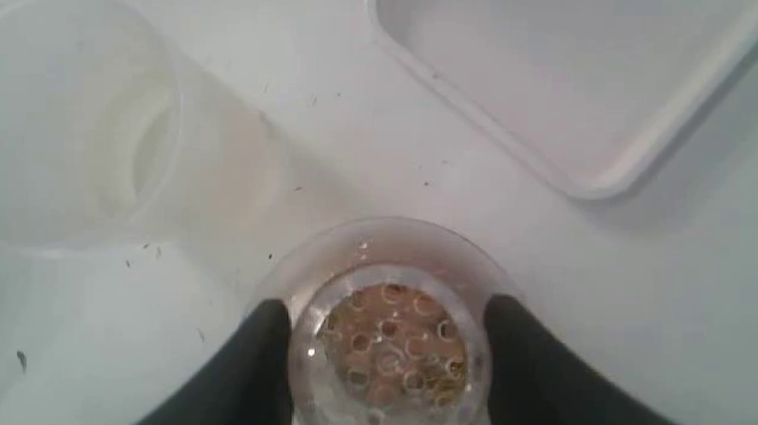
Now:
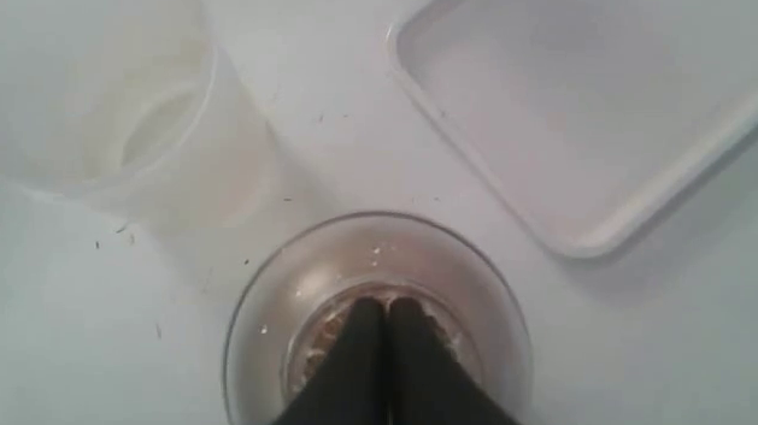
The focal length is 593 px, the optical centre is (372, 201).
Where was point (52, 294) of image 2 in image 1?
[96, 316]
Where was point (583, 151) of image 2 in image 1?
[589, 85]
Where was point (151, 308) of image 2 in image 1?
[189, 315]
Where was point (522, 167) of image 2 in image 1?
[526, 115]
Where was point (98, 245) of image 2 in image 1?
[128, 263]
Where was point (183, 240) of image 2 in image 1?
[205, 245]
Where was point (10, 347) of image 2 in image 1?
[70, 370]
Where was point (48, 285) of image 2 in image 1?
[91, 309]
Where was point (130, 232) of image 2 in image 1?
[156, 246]
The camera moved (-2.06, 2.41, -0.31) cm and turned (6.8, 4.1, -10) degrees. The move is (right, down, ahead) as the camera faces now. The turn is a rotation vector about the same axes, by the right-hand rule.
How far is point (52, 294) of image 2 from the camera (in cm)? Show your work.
Match in image 1: (96, 316)
Lens distortion: small
Corrected for the turn = (96, 316) rotated by (-6.8, -4.1, 10) degrees = (11, 339)
Shift in y = 339 - 294 = 45 px
Pixels from centre = 339 - 201 = 138 px
Depth = (focal length · move down - pixels from centre · move ahead) / shift = (593 · 2.41 - 138 · (-0.31)) / 45 = (1429.13 - (-42.78)) / 45 = 1471.91 / 45 = 32.7 cm
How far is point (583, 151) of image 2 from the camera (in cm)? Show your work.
Match in image 1: (589, 85)
Lens distortion: small
Corrected for the turn = (589, 85) rotated by (-6.8, -4.1, 10) degrees = (550, 192)
Shift in y = 192 - 151 = 41 px
Pixels from centre = 192 - 201 = -9 px
Depth = (focal length · move down - pixels from centre · move ahead) / shift = (593 · 2.41 - (-9) · (-0.31)) / 41 = (1429.13 - 2.79) / 41 = 1426.34 / 41 = 34.8 cm
